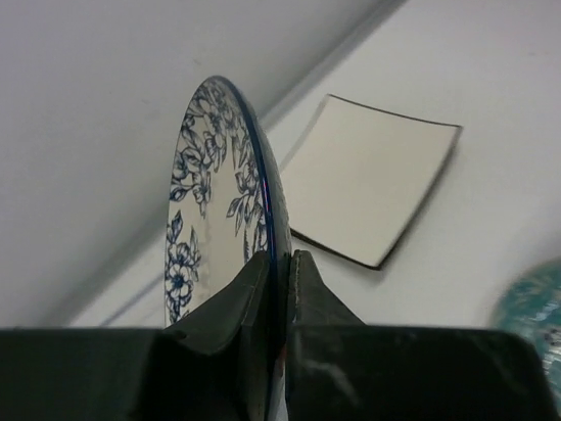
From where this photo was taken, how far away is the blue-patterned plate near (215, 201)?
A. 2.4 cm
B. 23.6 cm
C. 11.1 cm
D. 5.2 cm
B
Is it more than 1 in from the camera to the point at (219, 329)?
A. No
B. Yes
B
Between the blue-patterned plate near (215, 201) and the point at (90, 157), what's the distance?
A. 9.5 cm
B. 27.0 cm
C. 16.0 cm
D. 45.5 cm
D
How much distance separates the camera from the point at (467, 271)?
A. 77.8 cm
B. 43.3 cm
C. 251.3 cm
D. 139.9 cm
B
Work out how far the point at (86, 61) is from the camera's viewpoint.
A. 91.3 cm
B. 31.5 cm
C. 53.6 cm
C
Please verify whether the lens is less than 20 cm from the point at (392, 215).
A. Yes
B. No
B
